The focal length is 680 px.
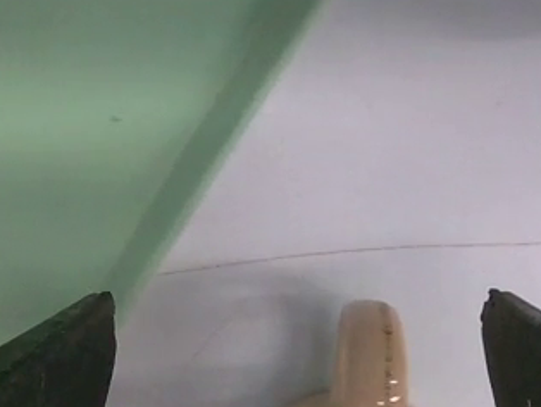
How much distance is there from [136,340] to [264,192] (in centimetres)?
6.8

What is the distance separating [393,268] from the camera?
0.226 m

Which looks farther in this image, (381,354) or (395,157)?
(395,157)

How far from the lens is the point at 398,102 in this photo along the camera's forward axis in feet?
0.694

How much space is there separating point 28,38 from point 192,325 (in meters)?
0.104

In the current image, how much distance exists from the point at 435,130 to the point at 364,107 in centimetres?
2.4

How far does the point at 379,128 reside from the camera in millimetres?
214

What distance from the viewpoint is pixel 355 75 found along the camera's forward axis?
0.210 meters

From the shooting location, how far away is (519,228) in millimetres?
222

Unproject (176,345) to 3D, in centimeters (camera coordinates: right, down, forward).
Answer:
(-3.2, 4.9, 23.2)

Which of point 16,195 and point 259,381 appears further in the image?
point 259,381

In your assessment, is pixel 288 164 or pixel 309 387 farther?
pixel 309 387

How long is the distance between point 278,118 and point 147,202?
0.049 meters

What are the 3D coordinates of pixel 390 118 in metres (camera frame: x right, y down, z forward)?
(0.038, -0.027, 0.213)

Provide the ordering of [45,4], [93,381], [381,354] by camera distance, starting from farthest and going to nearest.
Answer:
[45,4], [381,354], [93,381]

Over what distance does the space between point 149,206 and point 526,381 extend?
0.134m

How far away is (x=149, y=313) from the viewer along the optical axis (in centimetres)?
22.9

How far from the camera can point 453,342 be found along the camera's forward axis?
0.762ft

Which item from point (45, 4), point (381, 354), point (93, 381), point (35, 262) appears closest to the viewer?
point (93, 381)

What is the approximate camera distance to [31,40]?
204 mm

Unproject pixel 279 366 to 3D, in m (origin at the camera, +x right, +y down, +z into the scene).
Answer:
(0.003, 0.057, 0.234)

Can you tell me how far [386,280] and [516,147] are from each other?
6.1cm

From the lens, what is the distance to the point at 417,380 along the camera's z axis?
0.774 ft
